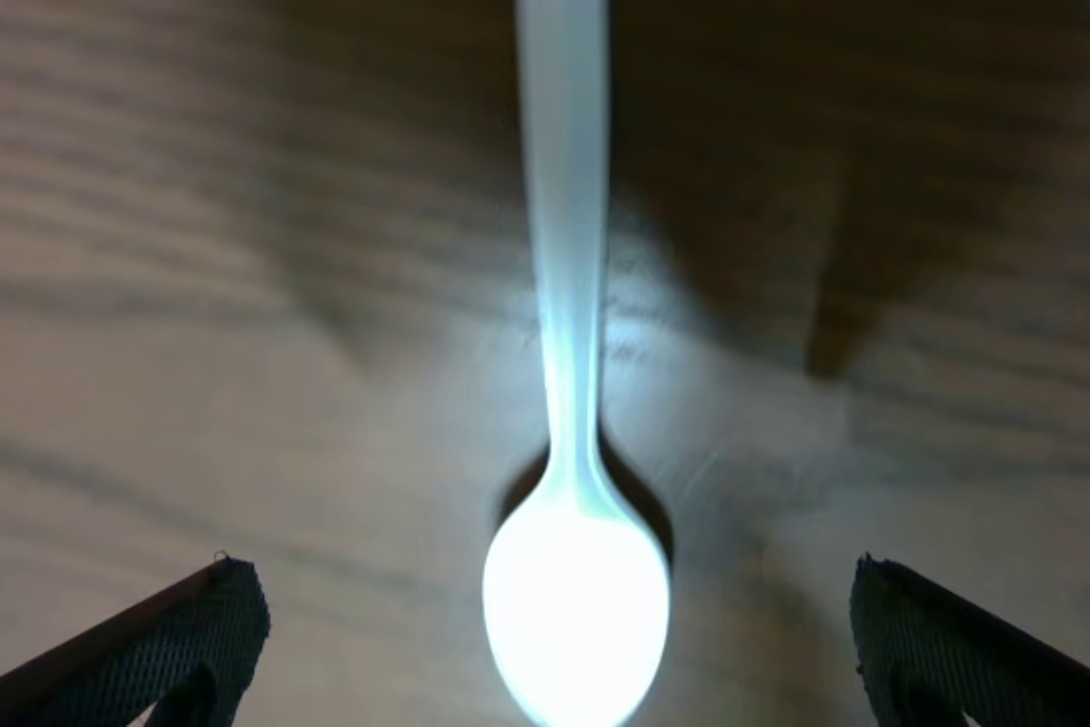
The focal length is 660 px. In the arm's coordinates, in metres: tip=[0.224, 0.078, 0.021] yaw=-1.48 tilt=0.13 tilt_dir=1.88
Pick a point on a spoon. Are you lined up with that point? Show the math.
Spoon: pixel (574, 576)
Spot straight below the gripper: (568, 457)
Gap right in the picture: about 0.002 m
Gap up in the picture: about -0.029 m
Picture right, in the arm's axes = (cos(yaw), sin(yaw)) = (cos(-1.48), sin(-1.48)) = (0.091, -0.996)
Picture up, in the arm's axes = (-sin(yaw), cos(yaw)) = (0.996, 0.091)
Move = gap right * picture right + gap up * picture up = 0.002 * (0.091, -0.996) + (-0.029) * (0.996, 0.091) = (-0.029, -0.005) m
Target = tip + move = (0.224, 0.078) + (-0.029, -0.005) = (0.195, 0.073) m
Length of the move = sqrt((-0.029)^2 + (-0.005)^2) = 0.029 m
Lined up (within 0.02 m)? 0.029 >= 0.02, so no
